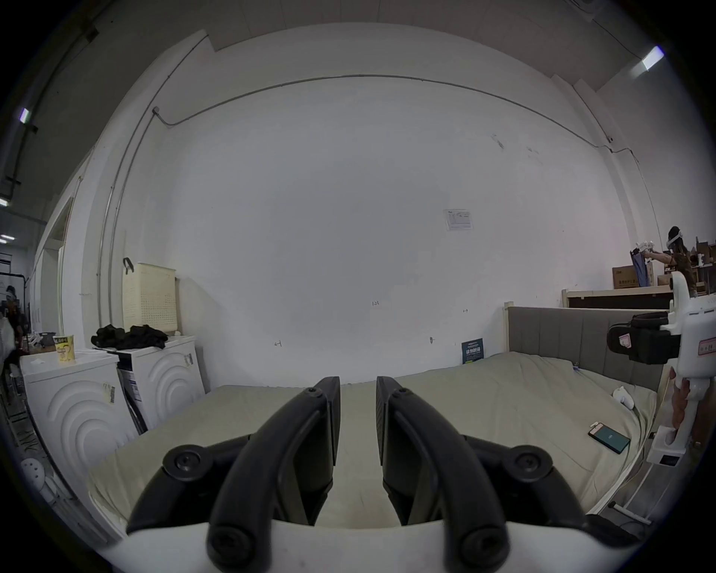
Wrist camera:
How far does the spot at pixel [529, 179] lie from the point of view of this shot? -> 4.6 feet
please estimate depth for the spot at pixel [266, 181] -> 4.4 feet
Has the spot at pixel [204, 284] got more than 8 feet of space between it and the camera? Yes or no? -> No
